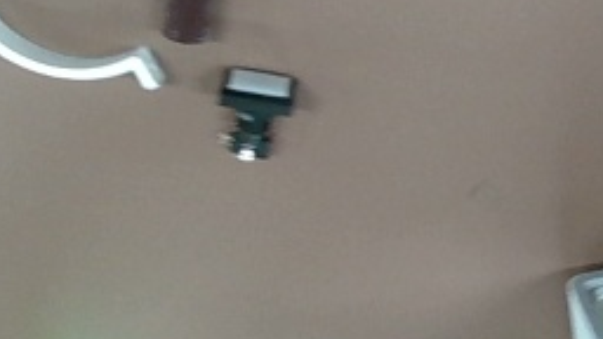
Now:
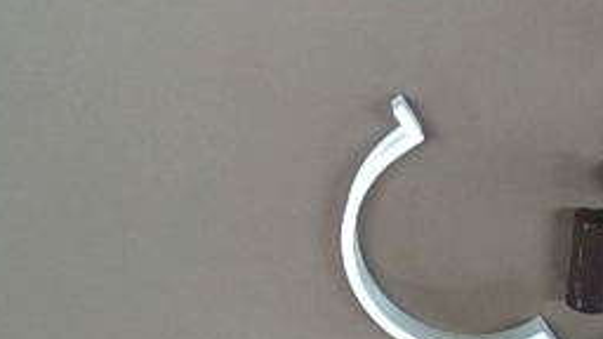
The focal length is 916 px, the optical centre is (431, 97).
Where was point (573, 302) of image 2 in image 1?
[169, 32]
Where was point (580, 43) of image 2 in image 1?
out of view
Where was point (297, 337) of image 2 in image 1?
out of view
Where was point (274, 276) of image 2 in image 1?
out of view
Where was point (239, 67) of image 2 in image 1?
out of view
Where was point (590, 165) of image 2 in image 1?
out of view
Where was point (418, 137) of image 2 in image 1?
out of view
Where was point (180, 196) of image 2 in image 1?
out of view
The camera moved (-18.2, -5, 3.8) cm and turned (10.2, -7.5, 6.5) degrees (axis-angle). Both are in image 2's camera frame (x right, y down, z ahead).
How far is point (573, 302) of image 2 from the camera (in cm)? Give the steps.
In image 1: (169, 32)
Lens distortion: small
Corrected for the turn = (169, 32) rotated by (-10.2, 7.5, -6.5) degrees = (297, 218)
Shift in x = 297 - 573 = -276 px
Pixels from centre = 297 - 431 = -134 px
Depth = (focal length * move right - pixels from centre * move ahead) / shift = (916 * (-18.2) - (-134) * 3.8) / (-276) = (-16671.2 - (-509.2)) / (-276) = -16162 / (-276) = 58.6 cm
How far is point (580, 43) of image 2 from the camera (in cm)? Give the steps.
In image 1: out of view, so can't triangulate
Depth by eye ~ 56.2 cm
